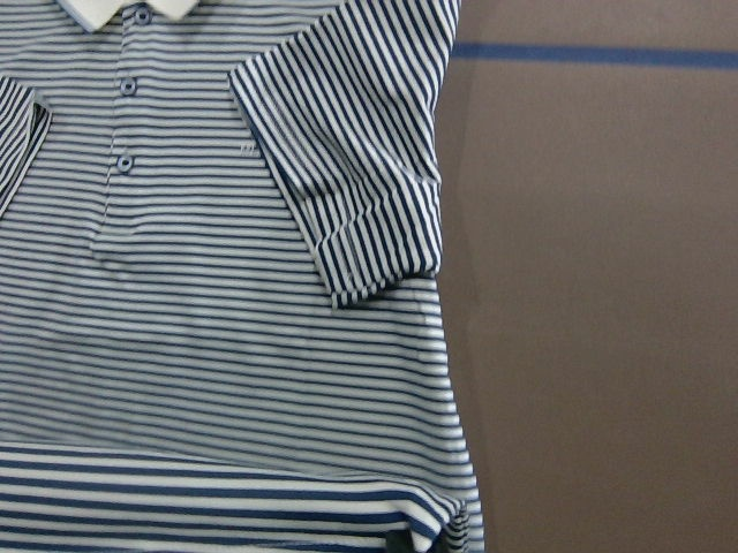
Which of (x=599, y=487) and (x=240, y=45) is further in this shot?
(x=240, y=45)

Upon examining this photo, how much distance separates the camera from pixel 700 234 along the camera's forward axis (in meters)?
0.28

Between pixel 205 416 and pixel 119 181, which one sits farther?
pixel 119 181

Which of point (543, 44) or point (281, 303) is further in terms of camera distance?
point (543, 44)

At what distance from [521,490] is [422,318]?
10.9 cm

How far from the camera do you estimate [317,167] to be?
278 mm

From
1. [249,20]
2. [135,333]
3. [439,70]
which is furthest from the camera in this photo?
[249,20]

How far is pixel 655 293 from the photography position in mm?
281

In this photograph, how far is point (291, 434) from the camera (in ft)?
0.88

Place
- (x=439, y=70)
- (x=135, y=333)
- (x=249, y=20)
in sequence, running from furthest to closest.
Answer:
(x=249, y=20)
(x=135, y=333)
(x=439, y=70)

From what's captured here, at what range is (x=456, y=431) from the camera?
244 mm

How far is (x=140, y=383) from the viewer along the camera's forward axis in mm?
294

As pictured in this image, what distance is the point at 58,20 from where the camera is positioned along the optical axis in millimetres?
361

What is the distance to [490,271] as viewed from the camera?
296mm

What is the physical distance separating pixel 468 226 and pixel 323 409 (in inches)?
5.06

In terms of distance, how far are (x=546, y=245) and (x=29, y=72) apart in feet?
1.16

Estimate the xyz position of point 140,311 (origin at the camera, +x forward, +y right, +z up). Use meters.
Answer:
(0.300, -0.129, -0.021)

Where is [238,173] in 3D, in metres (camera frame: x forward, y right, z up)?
(0.305, -0.076, 0.058)

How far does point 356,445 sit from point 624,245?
176 mm

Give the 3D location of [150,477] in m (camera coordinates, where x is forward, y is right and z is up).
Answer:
(0.189, -0.078, -0.072)

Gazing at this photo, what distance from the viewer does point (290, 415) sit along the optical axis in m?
0.27

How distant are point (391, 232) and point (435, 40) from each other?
0.10 m

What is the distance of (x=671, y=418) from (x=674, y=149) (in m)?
0.14
